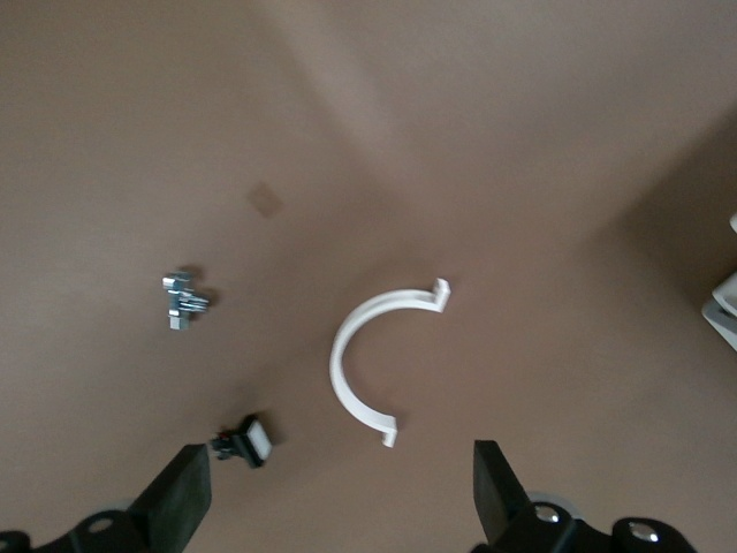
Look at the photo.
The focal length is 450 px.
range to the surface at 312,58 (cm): 38.5
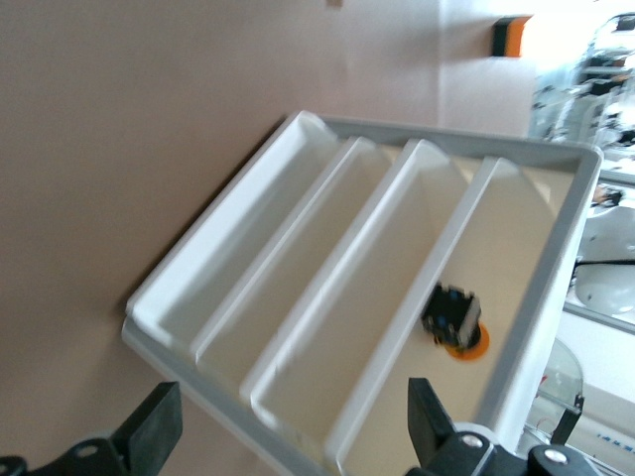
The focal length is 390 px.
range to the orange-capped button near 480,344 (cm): 31.2
